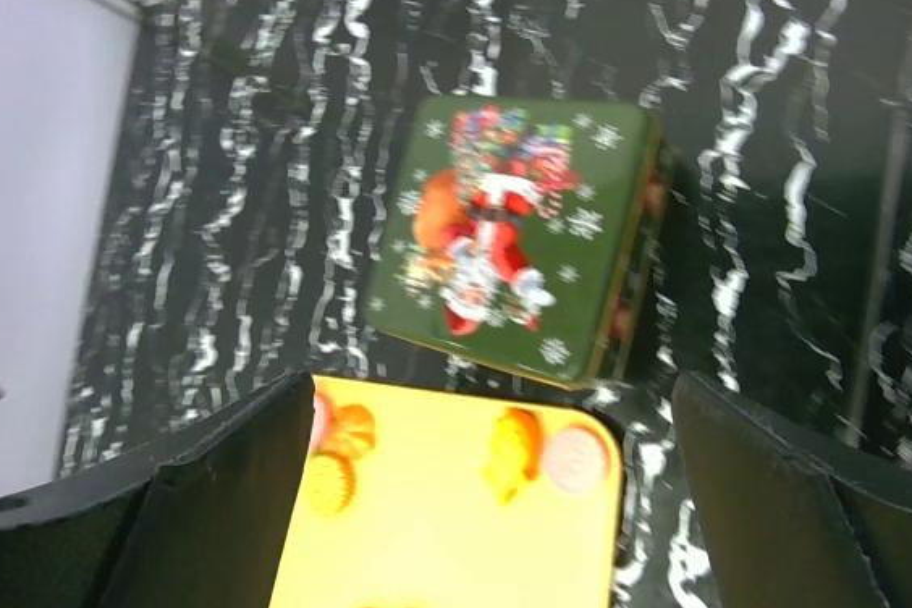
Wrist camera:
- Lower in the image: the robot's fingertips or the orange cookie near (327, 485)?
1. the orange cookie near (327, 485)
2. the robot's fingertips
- 1
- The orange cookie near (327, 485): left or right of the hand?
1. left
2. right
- 1
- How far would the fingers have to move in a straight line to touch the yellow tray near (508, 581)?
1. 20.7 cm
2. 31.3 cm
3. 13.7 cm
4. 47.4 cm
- 2
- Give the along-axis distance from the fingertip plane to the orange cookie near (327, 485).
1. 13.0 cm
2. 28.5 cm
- 1
